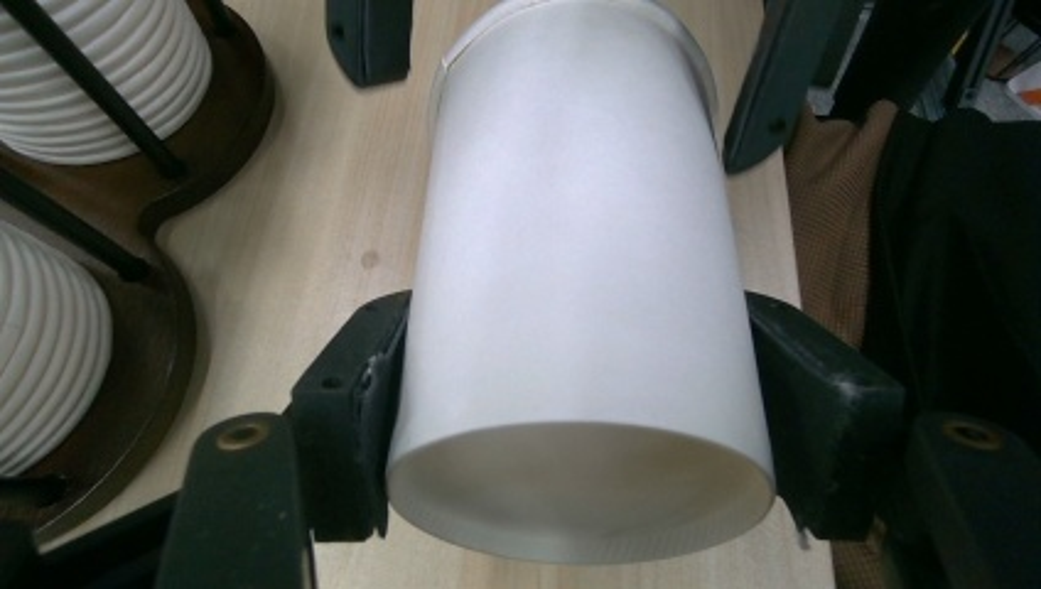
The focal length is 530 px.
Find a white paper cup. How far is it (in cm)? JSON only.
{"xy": [580, 447], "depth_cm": 6.2}
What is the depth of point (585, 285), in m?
0.07
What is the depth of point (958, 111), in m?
0.28
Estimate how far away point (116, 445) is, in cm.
14.5
